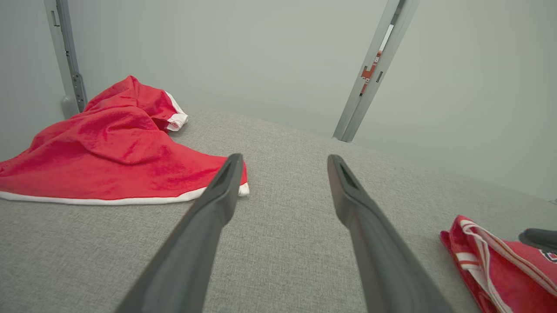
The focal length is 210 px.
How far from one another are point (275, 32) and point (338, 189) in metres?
0.670

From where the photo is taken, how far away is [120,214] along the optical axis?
207 millimetres

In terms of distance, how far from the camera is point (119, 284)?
0.161 meters

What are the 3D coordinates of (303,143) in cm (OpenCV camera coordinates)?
(5.0, -1.2, 40.8)

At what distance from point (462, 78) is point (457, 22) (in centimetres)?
16.8

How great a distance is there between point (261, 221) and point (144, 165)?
16.0 centimetres

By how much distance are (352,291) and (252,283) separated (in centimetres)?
9.4

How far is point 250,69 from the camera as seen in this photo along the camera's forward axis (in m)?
0.703

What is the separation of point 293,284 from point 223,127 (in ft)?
0.935

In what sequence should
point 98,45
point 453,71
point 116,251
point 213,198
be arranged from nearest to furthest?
point 213,198 < point 116,251 < point 453,71 < point 98,45

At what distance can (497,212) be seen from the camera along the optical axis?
1.180 feet

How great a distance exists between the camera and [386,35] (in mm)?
625

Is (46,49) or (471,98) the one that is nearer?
(46,49)

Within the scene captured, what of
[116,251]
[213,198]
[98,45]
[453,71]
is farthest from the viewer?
[98,45]

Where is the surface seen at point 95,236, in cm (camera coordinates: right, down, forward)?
(-16.4, 7.8, 18.5)

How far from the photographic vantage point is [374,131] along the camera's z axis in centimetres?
77.0

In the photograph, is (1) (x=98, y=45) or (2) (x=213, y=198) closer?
(2) (x=213, y=198)

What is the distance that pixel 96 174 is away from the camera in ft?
0.743

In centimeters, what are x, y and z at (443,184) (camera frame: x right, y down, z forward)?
(31.8, 6.7, 40.1)

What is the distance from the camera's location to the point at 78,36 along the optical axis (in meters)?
0.698

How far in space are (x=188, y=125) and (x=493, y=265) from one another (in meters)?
0.445

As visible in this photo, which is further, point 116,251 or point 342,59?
point 342,59

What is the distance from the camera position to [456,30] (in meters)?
0.585
